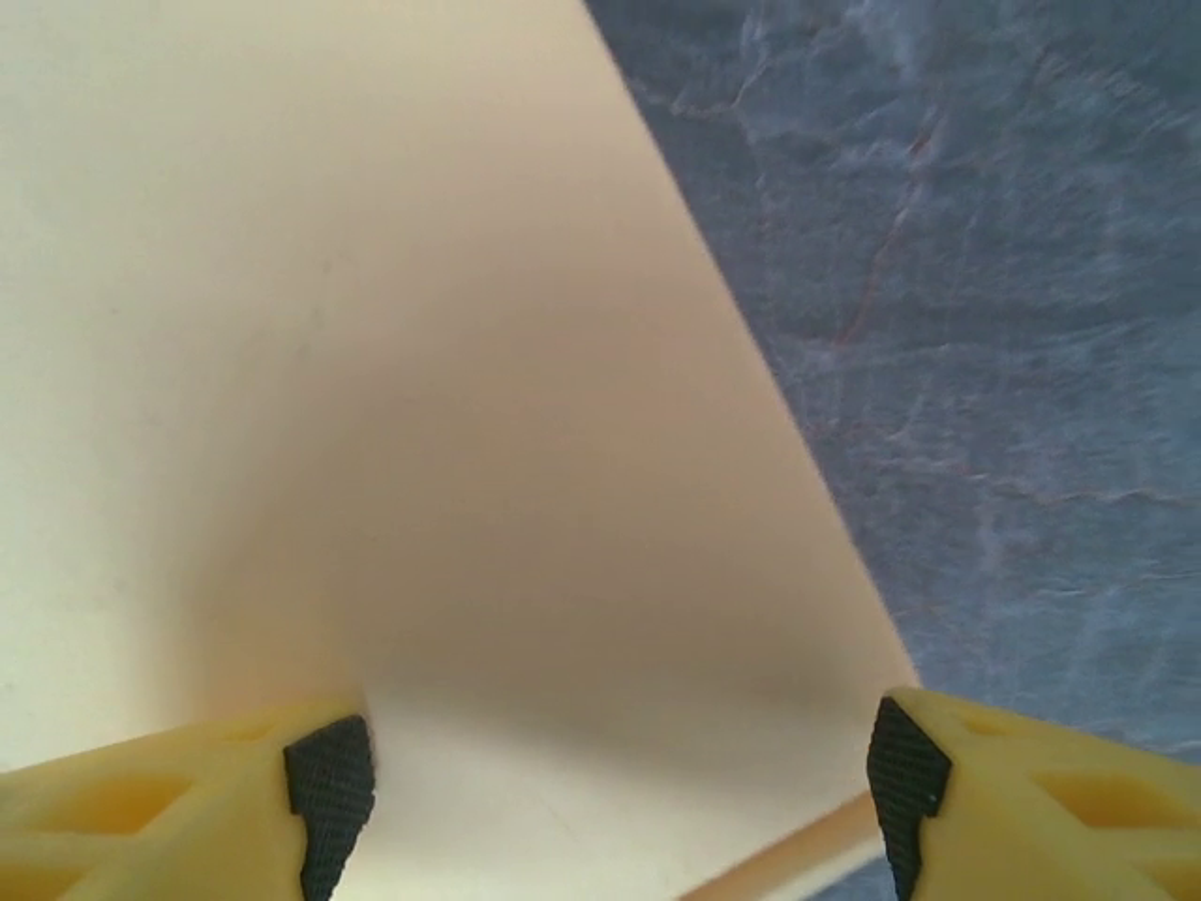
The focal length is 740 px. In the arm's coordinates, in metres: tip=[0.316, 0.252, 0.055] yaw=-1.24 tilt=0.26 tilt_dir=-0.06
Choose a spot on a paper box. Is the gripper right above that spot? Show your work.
Paper box: at (376, 376)
Spot straight below the gripper: (589, 601)
Error right in the picture ≈ -0.034 m
Error up in the picture ≈ 0.040 m
Picture right, in the arm's axes = (cos(yaw), sin(yaw)) = (cos(-1.24), sin(-1.24)) = (0.325, -0.946)
Picture up, in the arm's axes = (-sin(yaw), cos(yaw)) = (0.946, 0.325)
Move = error right · picture right + error up · picture up = -0.034 · (0.325, -0.946) + 0.040 · (0.946, 0.325) = (0.027, 0.045) m
Goal = tip + move = (0.316, 0.252) + (0.027, 0.045) = (0.343, 0.297) m
Distance to move = √(0.027² + 0.045²) = 0.052 m
Lined up (within 0.02 m)? 0.052 ≥ 0.02, so no
